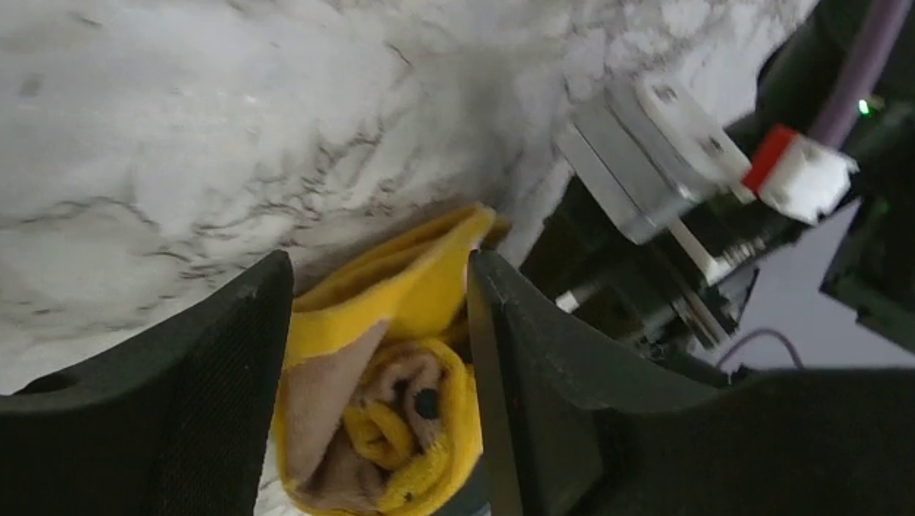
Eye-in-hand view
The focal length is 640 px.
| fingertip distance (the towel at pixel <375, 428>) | 10cm |
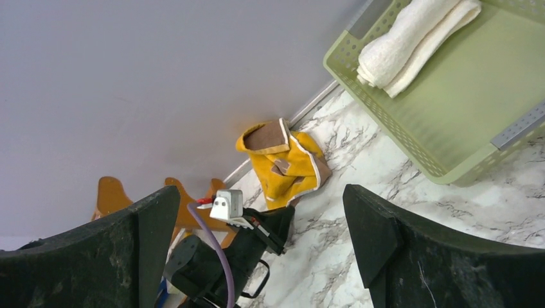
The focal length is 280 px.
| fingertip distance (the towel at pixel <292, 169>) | 39cm |
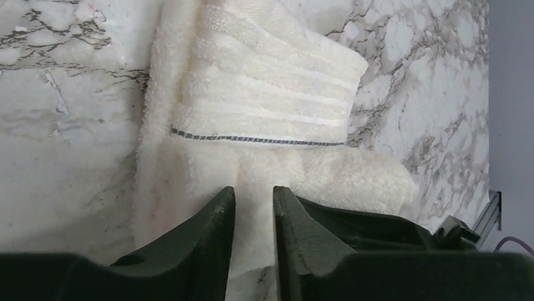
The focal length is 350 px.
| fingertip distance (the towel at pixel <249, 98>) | 5cm |
